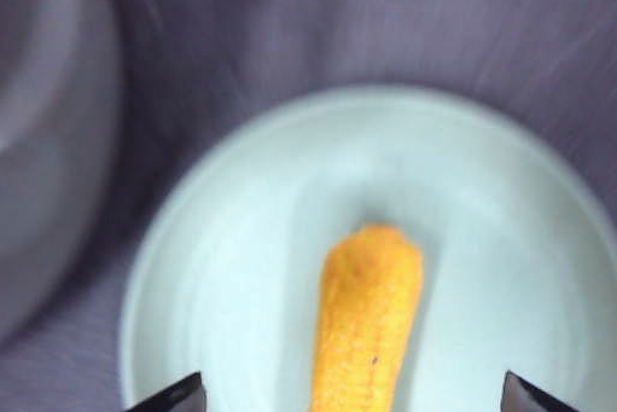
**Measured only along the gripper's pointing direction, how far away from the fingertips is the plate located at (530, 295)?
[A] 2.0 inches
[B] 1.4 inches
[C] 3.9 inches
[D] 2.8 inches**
C

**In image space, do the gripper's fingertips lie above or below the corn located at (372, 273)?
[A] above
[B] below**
B

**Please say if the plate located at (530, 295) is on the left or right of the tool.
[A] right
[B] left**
A

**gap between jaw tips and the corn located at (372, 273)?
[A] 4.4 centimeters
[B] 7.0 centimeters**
B

